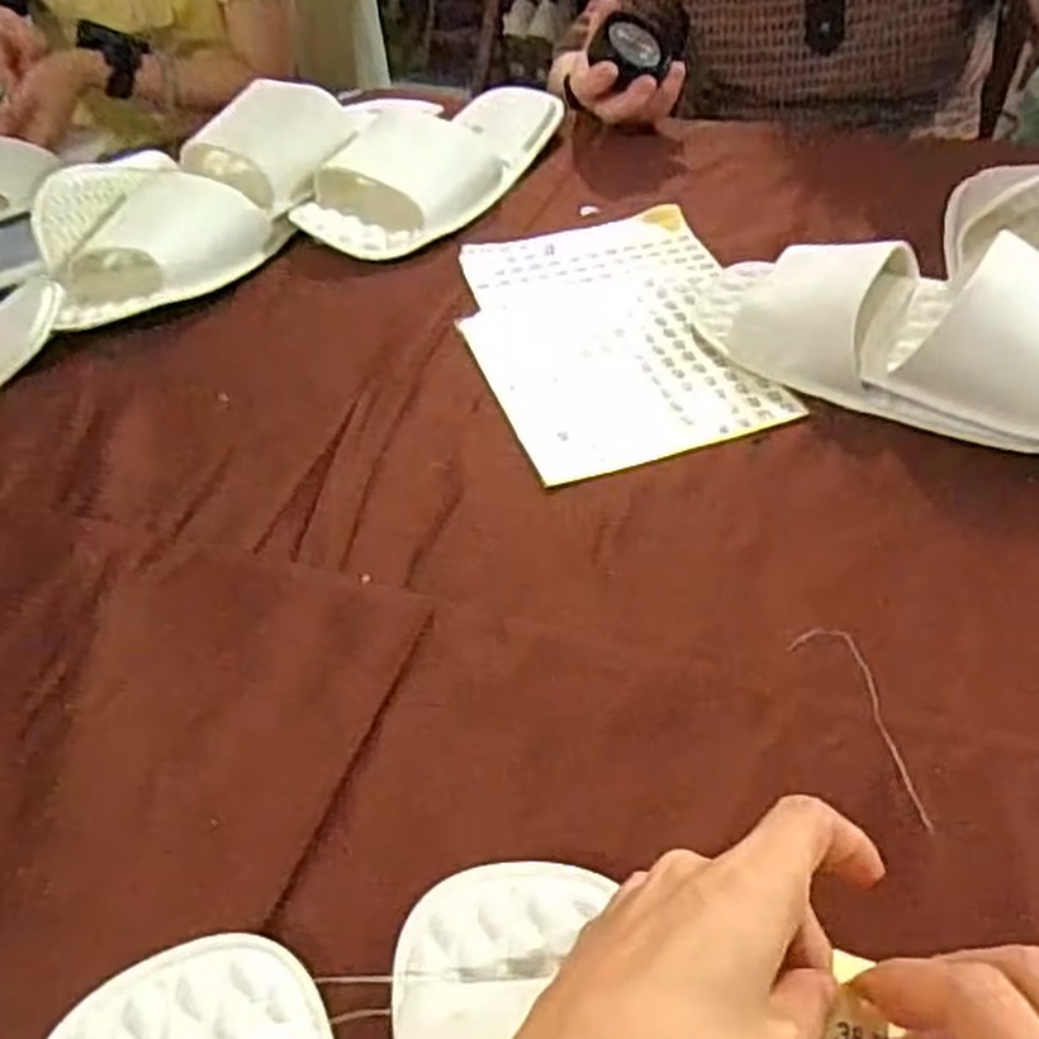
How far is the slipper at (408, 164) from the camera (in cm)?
77.3
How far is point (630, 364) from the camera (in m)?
0.638
